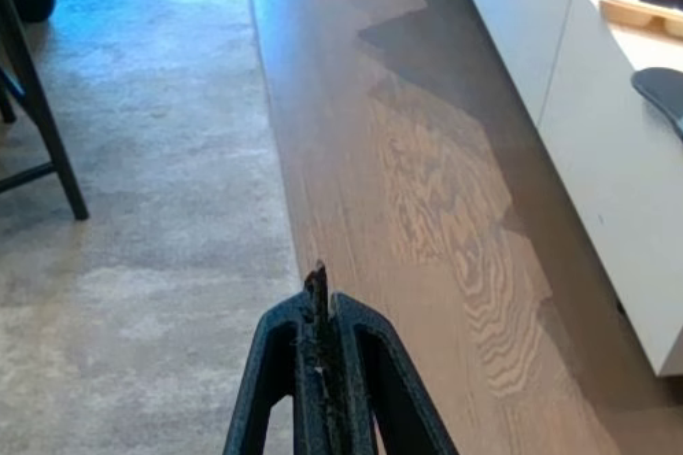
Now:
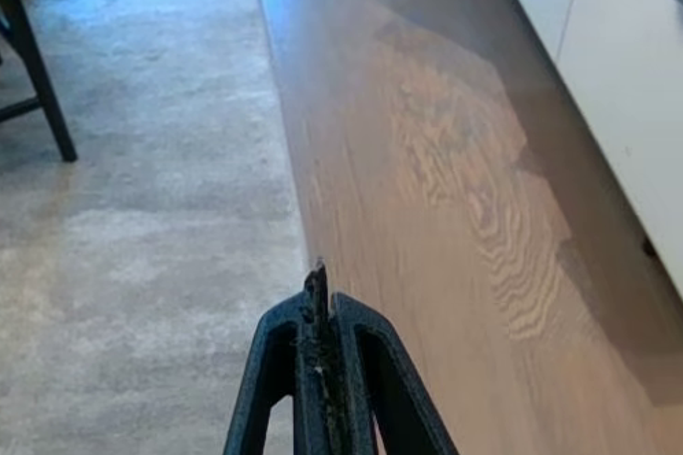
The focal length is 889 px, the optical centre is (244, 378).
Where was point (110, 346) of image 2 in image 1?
[122, 401]
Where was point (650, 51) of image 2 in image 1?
[621, 133]
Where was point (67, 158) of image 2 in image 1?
[79, 216]
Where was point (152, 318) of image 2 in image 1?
[161, 375]
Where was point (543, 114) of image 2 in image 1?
[527, 173]
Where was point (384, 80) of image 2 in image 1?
[378, 138]
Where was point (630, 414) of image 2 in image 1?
out of view
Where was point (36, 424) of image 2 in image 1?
out of view
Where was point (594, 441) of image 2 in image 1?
out of view
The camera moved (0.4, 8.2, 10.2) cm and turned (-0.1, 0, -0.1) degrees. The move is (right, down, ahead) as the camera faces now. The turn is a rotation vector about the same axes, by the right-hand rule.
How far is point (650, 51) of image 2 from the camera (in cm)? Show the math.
In image 1: (621, 133)
Lens distortion: small
Without the rotation = (621, 133) rotated by (0.1, 0, 0.1) degrees = (622, 132)
Disparity in y = 132 - 51 = 81 px
Pixels from centre = 132 - 378 = -246 px
Depth = (focal length · move down - pixels from centre · move ahead) / disparity = (889 · 8.2 - (-246) · 10.2) / 81 = (7289.8 - (-2509.2)) / 81 = 9799 / 81 = 121.0 cm
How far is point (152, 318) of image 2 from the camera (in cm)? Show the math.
In image 1: (161, 375)
Lens distortion: small
Without the rotation = (161, 375) rotated by (0.1, 0, 0.1) degrees = (161, 373)
Disparity in y = 373 - 318 = 55 px
Pixels from centre = 373 - 378 = -5 px
Depth = (focal length · move down - pixels from centre · move ahead) / disparity = (889 · 8.2 - (-5) · 10.2) / 55 = (7289.8 - (-51)) / 55 = 7340.8 / 55 = 133.5 cm
